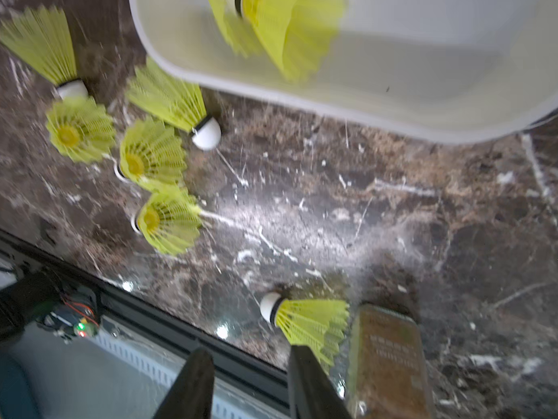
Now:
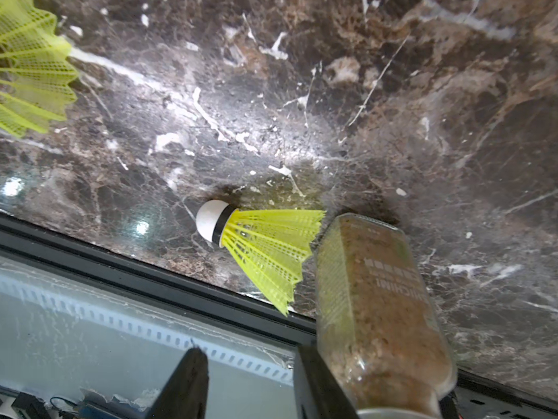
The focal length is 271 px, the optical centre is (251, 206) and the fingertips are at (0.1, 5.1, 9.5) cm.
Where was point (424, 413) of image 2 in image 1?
out of view
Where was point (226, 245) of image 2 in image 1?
[279, 324]
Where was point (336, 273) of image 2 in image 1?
[353, 346]
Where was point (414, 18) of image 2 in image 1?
[372, 188]
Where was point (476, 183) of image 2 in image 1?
[457, 282]
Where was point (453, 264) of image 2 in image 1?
[472, 354]
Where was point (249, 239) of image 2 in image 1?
[292, 319]
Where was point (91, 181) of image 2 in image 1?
[199, 279]
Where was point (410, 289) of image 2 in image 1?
[405, 359]
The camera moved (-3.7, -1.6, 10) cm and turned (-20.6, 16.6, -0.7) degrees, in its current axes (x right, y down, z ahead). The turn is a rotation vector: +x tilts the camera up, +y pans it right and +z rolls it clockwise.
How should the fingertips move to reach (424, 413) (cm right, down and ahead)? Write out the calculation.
Match in image 1: out of view, so can't triangulate
Estimated depth ≈ 10.5 cm
Right of the camera ≈ 6.8 cm
Down from the camera ≈ 7.5 cm
From the fingertips = (right, down, depth) - fingertips = (6.8, 7.5, 10.5) - (0.1, 5.1, 9.5) = (6.7, 2.4, 1.0) cm
Would the fingertips close on that exact spot? no
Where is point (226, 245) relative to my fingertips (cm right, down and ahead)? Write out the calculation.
Match in image 1: (279, 324)
Lens distortion: small
Corrected for the turn = (279, 324) rotated by (20.6, -16.6, 0.7) degrees = (199, 220)
Parallax in x = 199 - 226 = -27 px
Pixels from centre = 199 - 251 = -52 px
Depth = (focal length · move right - pixels from centre · move ahead) / parallax = (271 · (-3.7) - (-52) · 10) / (-27) = (-1002.7 - (-520)) / (-27) = -482.7 / (-27) = 17.9 cm
Right of the camera ≈ -1.6 cm
Down from the camera ≈ 2.4 cm
From the fingertips = (right, down, depth) - fingertips = (-1.6, 2.4, 17.9) - (0.1, 5.1, 9.5) = (-1.7, -2.7, 8.4) cm
Would the fingertips close on that exact spot? no
